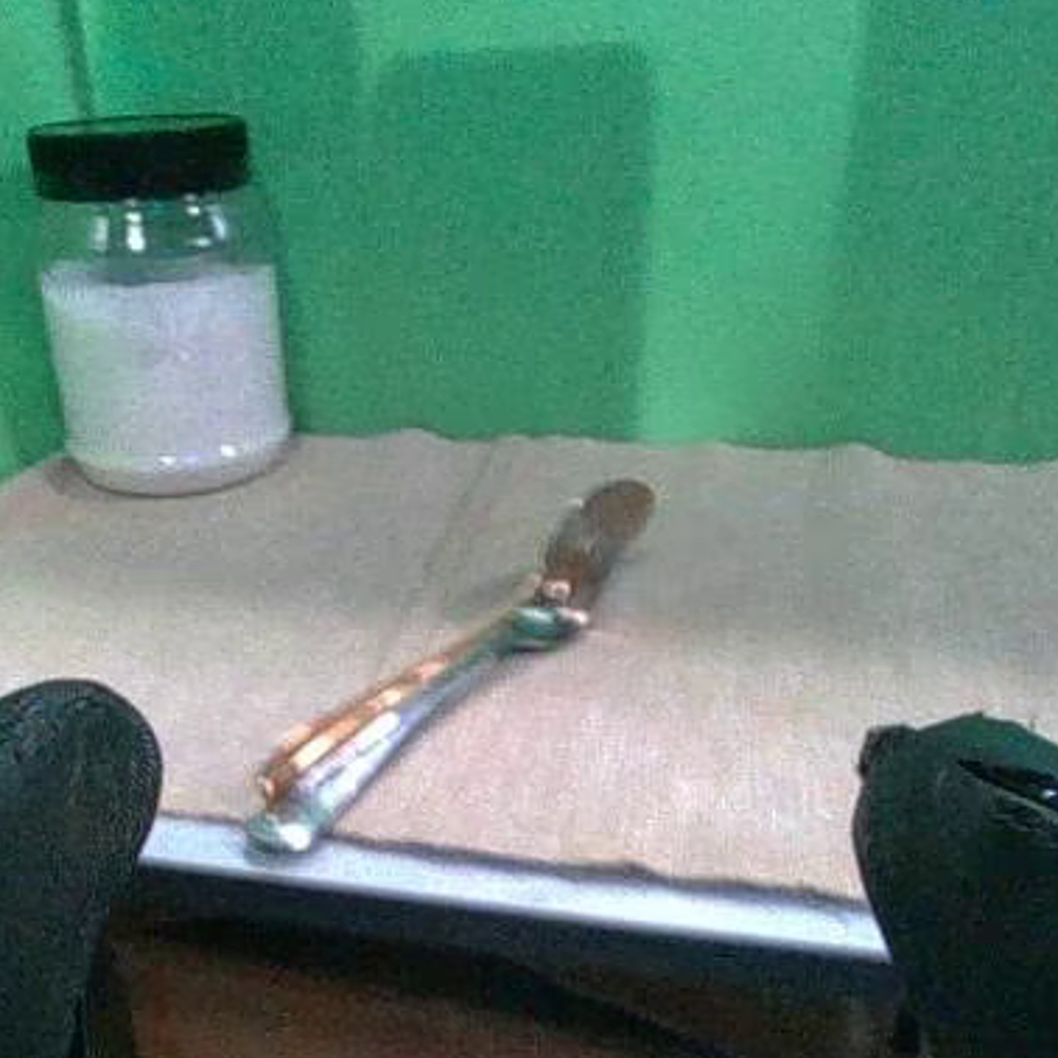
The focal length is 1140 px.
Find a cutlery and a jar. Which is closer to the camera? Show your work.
Cutlery: pixel (443, 670), depth ≈ 36.5 cm
Jar: pixel (166, 303), depth ≈ 49.3 cm
Comparison: 36.5 < 49.3
Closer to the camera: cutlery
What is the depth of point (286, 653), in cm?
39.0
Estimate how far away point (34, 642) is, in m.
0.410
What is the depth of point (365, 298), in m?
0.558
